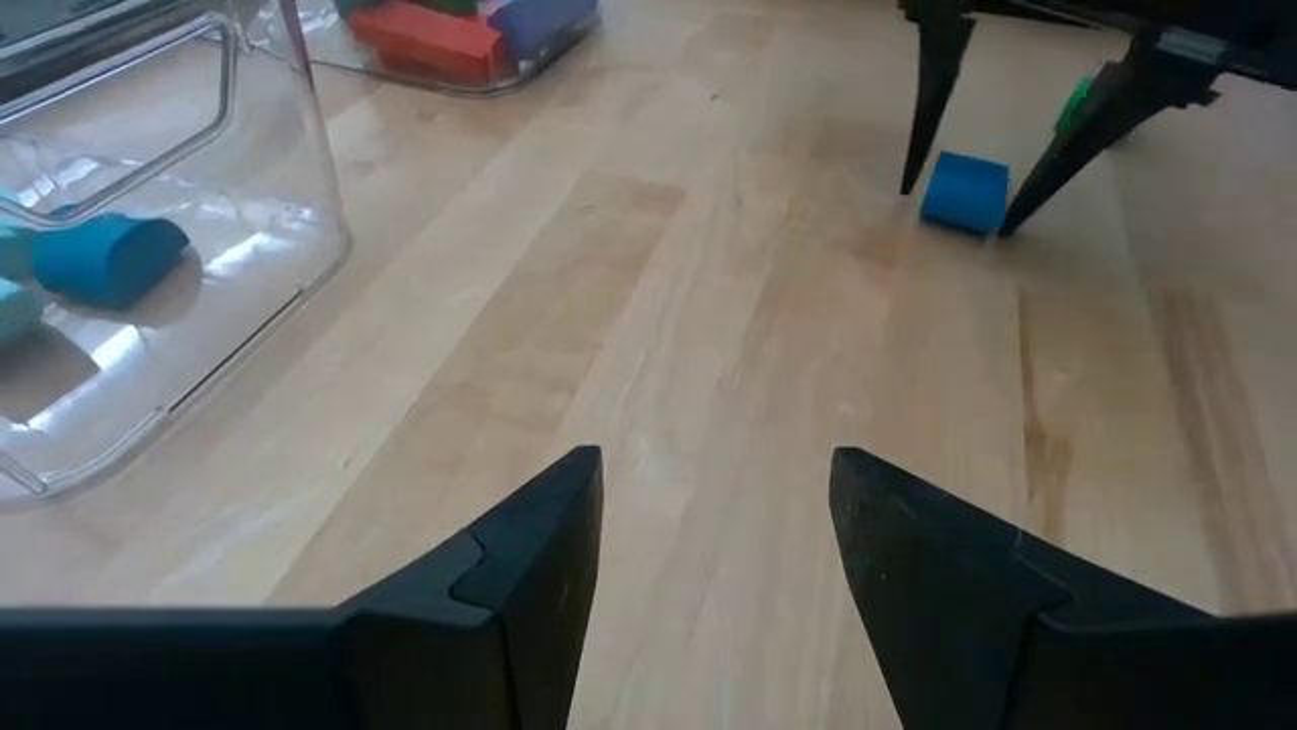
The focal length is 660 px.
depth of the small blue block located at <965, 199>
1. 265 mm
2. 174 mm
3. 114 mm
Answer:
1. 265 mm
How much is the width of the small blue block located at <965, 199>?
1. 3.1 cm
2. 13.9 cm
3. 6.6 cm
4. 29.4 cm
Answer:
1. 3.1 cm
